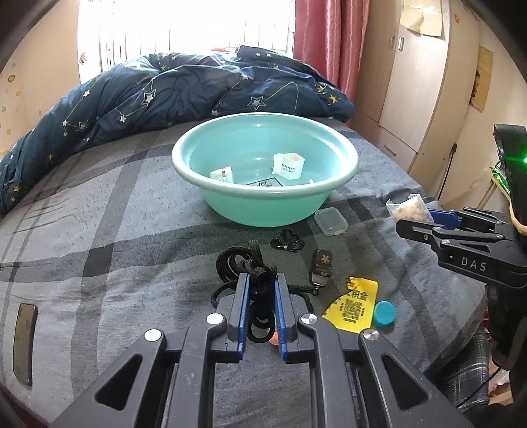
Q1. Which is wider in real life, the teal cap seen at (384, 314) or the white box seen at (290, 165)?
(A) the white box
(B) the teal cap
A1. (A) the white box

Q2. Which direction on screen, down or up, brings the white box seen at (290, 165) to the teal cap seen at (384, 314)?
(A) down
(B) up
A2. (A) down

Q3. Does moving the teal cap seen at (384, 314) to where the white box seen at (290, 165) is mean moving it farther from the camera or closer to the camera?
(A) closer
(B) farther
A3. (B) farther

Q4. In terms of distance from the camera, is the teal basin seen at (184, 145) closer or farther than the teal cap seen at (384, 314)?
(A) closer
(B) farther
A4. (B) farther

Q5. To bring the white box seen at (290, 165) to the teal basin seen at (184, 145), should the robot move it toward the left or the right side of the image?
(A) right
(B) left
A5. (B) left

Q6. In this photo, which way must the teal basin seen at (184, 145) travel vertically to reach the yellow tag: up or down?
(A) down
(B) up
A6. (A) down

